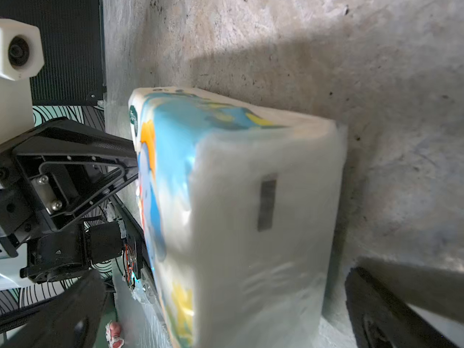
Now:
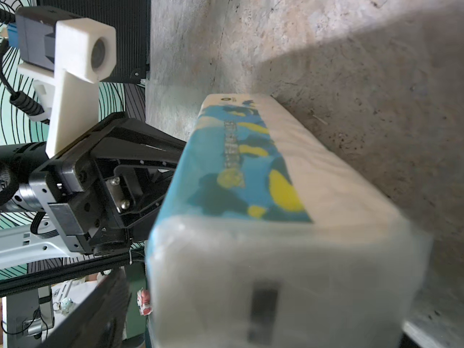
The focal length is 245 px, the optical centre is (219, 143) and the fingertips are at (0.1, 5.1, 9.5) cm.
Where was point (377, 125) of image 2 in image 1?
[255, 92]
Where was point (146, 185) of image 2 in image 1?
[84, 187]
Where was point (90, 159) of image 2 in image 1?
[11, 157]
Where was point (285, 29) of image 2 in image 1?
[196, 30]
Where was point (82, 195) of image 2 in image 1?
[3, 194]
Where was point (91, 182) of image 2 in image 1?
[14, 180]
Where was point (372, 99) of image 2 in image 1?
[251, 72]
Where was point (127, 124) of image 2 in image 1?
[63, 125]
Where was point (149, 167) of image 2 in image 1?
[83, 164]
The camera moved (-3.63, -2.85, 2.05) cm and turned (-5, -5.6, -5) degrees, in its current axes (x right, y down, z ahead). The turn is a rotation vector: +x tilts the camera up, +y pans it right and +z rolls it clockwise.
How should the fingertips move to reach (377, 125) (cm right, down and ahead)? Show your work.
Match in image 1: (255, 92)
Lens distortion: small
With the camera's turn undone = (255, 92) rotated by (5, 5.6, 5) degrees = (286, 73)
Shift in x = 286 - 377 = -91 px
Pixels from centre = 286 - 219 = 67 px
Depth = (focal length · move right - pixels from centre · move ahead) / shift = (245 · (-3.63) - 67 · 2.05) / (-91) = (-889.35 - 137.35) / (-91) = -1026.7 / (-91) = 11.3 cm
Right of the camera = (x - centre x) · depth / focal length = (377 - 219) · 11.3 / 245 = 7.3 cm
Down from the camera = (y - centre y) · depth / focal length = (125 - 143) · 11.3 / 245 = -0.8 cm
Offset = (right, down, depth) - fingertips = (7.3, -0.8, 11.3) - (0.1, 5.1, 9.5) = (7.2, -5.9, 1.8) cm
Would the fingertips close on that exact spot? no
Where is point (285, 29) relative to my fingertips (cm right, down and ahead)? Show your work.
Match in image 1: (196, 30)
Lens distortion: small
With the camera's turn undone = (196, 30) rotated by (5, 5.6, 5) degrees = (231, 3)
Shift in x = 231 - 285 = -54 px
Pixels from centre = 231 - 219 = 12 px
Depth = (focal length · move right - pixels from centre · move ahead) / shift = (245 · (-3.63) - 12 · 2.05) / (-54) = (-889.35 - 24.6) / (-54) = -913.95 / (-54) = 16.9 cm
Right of the camera ≈ 4.6 cm
Down from the camera ≈ -7.3 cm
Offset = (right, down, depth) - fingertips = (4.6, -7.3, 16.9) - (0.1, 5.1, 9.5) = (4.5, -12.4, 7.4) cm
Would the fingertips close on that exact spot? no
